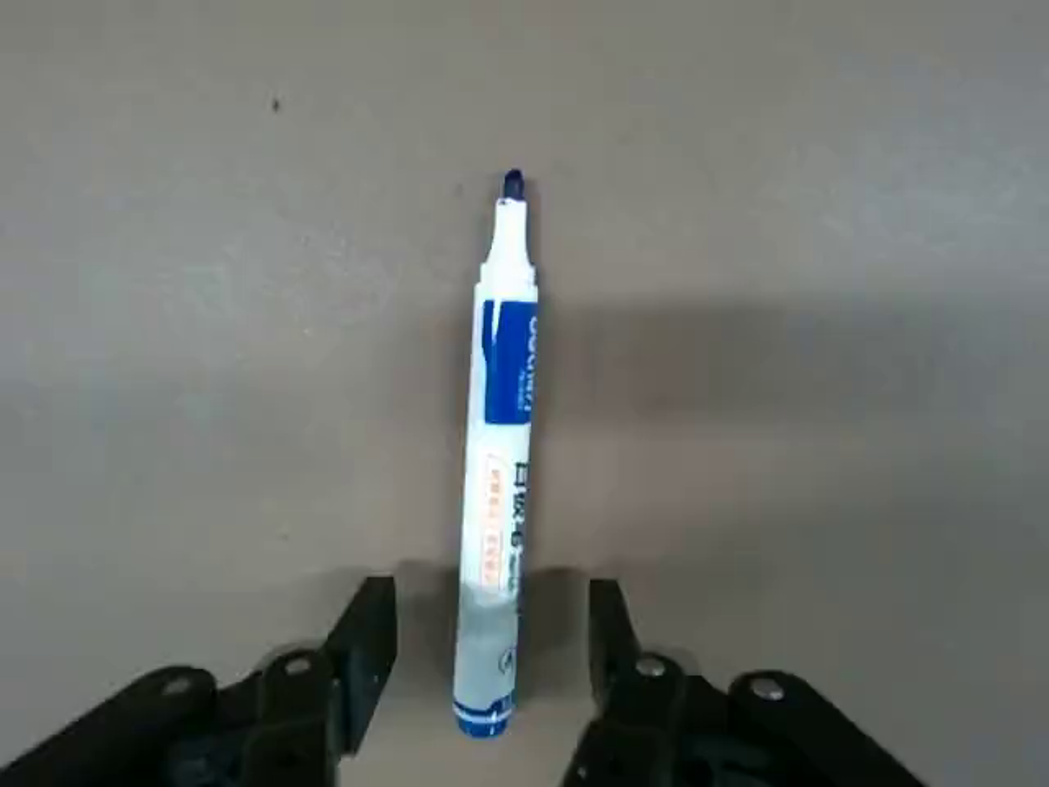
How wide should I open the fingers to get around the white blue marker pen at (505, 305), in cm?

I'd say 1.4 centimeters.

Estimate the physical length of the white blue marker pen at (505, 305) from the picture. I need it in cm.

Probably 13.7 centimeters.

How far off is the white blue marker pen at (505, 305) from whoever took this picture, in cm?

14.2 centimeters from the camera.

